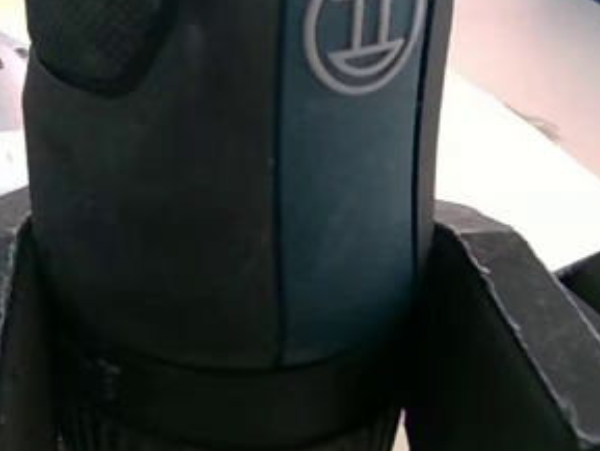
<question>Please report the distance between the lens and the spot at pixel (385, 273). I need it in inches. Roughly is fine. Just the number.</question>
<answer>3</answer>
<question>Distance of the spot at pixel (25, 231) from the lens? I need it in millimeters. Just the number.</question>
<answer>77</answer>
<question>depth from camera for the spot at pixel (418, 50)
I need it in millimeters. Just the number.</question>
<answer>64</answer>
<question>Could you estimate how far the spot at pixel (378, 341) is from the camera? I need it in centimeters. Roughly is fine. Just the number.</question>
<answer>8</answer>
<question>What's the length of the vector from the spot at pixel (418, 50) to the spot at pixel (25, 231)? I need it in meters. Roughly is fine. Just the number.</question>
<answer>0.04</answer>
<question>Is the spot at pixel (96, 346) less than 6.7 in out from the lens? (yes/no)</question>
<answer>Yes</answer>
